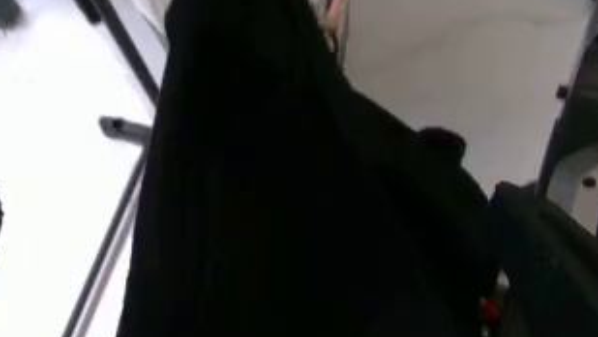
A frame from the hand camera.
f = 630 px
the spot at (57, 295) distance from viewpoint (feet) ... 3.9
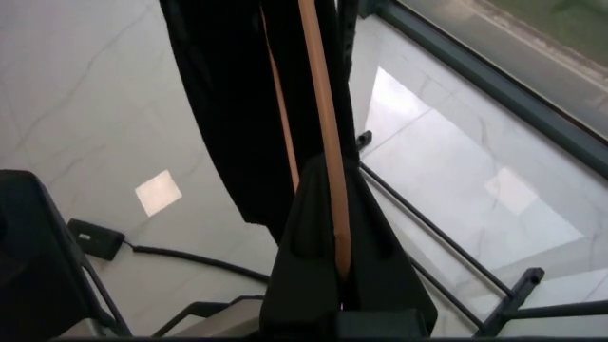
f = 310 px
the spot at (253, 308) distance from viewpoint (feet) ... 2.4
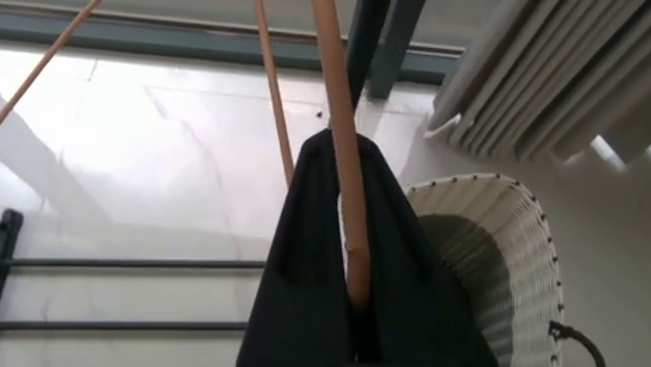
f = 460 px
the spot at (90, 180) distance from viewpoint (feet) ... 3.8
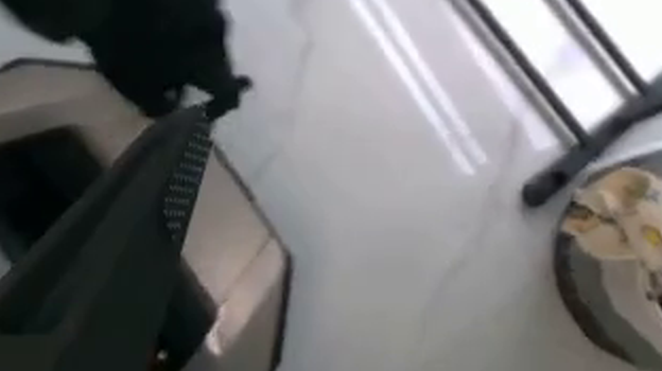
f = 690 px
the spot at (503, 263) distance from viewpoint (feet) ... 3.4
